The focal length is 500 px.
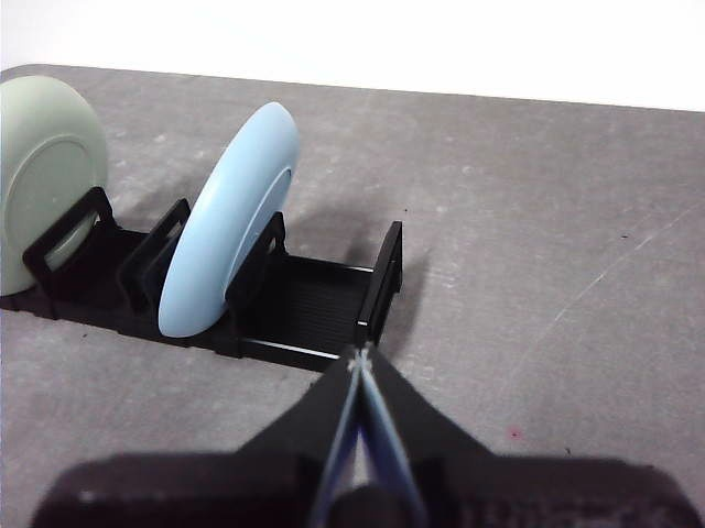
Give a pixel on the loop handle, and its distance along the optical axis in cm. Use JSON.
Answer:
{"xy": [381, 282], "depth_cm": 37.4}

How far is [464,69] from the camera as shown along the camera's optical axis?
72.9 centimetres

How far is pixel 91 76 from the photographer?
85.6 cm

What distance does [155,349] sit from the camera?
437 mm

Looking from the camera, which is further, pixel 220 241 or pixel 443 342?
pixel 443 342

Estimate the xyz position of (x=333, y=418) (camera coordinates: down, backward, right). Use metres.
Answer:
(0.028, -0.090, -0.005)

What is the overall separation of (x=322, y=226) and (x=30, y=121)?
0.277 m

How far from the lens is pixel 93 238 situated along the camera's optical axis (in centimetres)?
50.8

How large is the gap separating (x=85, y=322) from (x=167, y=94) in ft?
1.535

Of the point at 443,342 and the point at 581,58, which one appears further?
the point at 581,58

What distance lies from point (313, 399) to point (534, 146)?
60.7 centimetres

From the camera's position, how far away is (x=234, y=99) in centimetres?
76.9

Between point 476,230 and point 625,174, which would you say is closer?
point 476,230

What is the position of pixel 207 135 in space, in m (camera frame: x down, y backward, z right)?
(-0.177, -0.695, -0.214)

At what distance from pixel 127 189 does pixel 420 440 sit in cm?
61.9

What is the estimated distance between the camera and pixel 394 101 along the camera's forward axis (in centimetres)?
74.0

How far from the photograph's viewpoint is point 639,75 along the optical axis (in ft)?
2.203

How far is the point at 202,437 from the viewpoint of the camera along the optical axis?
37.6 centimetres
